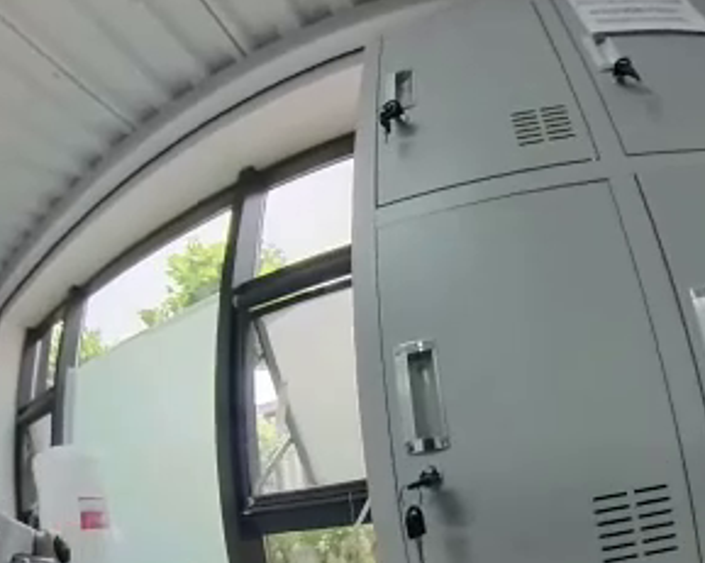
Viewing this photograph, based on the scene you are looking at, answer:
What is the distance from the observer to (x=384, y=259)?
41.6 cm

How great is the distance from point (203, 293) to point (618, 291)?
1.827 metres

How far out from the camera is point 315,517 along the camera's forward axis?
1.066 m

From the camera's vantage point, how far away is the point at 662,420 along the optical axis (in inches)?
8.11

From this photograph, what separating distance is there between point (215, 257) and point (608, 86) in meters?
1.781

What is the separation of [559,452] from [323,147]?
178.8 cm

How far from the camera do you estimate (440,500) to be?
27.3 centimetres

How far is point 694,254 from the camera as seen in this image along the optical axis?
10.01 inches

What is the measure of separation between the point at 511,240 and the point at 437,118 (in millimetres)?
222

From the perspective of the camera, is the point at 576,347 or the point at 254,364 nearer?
the point at 576,347

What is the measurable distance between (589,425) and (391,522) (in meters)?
0.198

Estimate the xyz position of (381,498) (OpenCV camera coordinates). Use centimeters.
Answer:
(1.4, 19.0, 30.1)

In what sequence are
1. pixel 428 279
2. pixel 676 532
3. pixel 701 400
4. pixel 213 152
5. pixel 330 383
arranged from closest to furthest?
pixel 676 532, pixel 701 400, pixel 428 279, pixel 330 383, pixel 213 152

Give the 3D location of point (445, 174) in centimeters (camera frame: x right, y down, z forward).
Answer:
(9.8, -12.6, 43.4)

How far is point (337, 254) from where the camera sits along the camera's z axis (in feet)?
4.729

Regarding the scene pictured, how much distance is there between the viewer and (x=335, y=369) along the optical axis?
4.401ft

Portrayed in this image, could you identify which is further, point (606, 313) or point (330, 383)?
point (330, 383)

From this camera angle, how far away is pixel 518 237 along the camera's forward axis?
1.151ft

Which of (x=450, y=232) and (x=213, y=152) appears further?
(x=213, y=152)

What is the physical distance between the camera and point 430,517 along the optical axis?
0.887 ft

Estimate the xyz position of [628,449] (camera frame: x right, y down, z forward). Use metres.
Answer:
(0.209, 0.125, 0.211)

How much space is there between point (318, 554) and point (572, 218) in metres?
1.256

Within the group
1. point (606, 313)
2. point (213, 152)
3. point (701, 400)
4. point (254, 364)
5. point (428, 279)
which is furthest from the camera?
point (213, 152)
